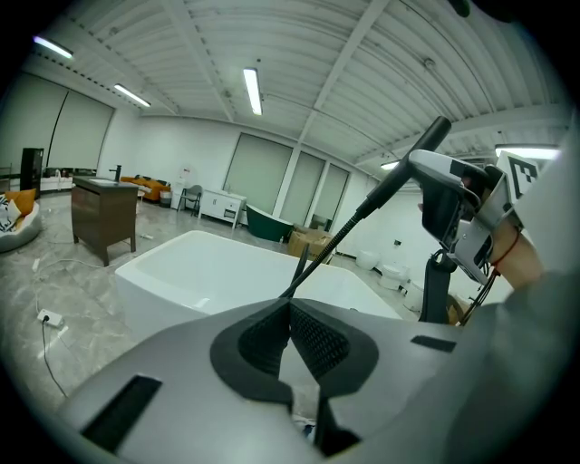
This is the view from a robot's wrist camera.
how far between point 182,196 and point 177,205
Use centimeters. 31.7 centimeters
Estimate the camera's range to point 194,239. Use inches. I'd estimate 35.0 inches.
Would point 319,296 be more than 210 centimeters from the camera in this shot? no
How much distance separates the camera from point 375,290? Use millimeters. Roughly 2397 millimeters.
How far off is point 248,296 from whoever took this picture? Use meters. Point 248,296 sits about 1.035 meters away.
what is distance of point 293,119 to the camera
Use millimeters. The depth is 2637 millimeters.
